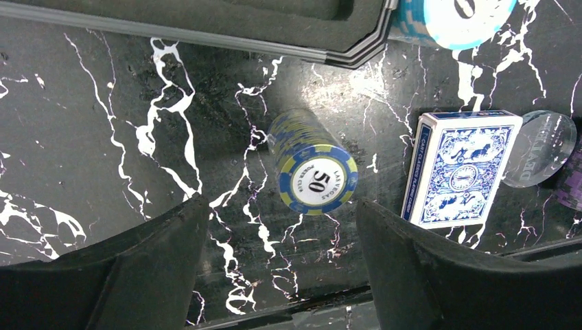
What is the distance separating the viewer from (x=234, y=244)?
24.0 centimetres

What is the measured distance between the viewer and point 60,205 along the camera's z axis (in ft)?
0.67

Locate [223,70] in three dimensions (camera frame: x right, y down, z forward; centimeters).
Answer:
(-3.7, -5.9, 17.8)

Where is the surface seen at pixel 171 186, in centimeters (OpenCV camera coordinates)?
(-8.1, 1.3, 20.9)

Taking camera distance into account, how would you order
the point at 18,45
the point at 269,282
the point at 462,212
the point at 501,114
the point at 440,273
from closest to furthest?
1. the point at 440,273
2. the point at 18,45
3. the point at 501,114
4. the point at 462,212
5. the point at 269,282

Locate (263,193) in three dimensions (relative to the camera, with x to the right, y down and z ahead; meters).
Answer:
(-0.016, 0.019, 0.221)

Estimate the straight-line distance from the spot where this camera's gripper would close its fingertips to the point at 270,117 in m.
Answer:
0.07

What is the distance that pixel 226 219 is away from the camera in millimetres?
228

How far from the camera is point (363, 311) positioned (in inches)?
12.09

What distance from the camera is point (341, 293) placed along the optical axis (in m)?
0.28

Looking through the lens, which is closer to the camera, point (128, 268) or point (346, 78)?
point (128, 268)

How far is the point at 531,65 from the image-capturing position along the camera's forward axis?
0.20 m

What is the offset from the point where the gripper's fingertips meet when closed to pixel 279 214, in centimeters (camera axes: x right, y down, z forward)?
(-0.2, 1.9, 8.3)

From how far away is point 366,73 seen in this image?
191mm

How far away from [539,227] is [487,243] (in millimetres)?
52

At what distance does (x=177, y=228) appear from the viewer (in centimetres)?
10.6

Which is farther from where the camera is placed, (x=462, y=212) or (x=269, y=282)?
(x=269, y=282)

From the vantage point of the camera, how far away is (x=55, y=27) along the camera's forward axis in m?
0.16

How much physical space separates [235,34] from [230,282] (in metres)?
0.21

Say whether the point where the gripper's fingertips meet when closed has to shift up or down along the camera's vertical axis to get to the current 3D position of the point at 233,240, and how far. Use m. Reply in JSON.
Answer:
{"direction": "down", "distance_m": 0.040}

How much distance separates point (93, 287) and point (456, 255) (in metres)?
0.09

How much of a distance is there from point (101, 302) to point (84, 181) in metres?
0.17

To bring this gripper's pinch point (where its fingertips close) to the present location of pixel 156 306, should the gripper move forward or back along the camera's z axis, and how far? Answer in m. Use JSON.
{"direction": "back", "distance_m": 0.060}

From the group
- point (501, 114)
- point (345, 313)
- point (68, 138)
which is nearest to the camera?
point (68, 138)

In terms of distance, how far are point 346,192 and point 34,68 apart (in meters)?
0.18

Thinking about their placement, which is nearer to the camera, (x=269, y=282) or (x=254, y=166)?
(x=254, y=166)

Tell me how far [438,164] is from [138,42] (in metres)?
0.21
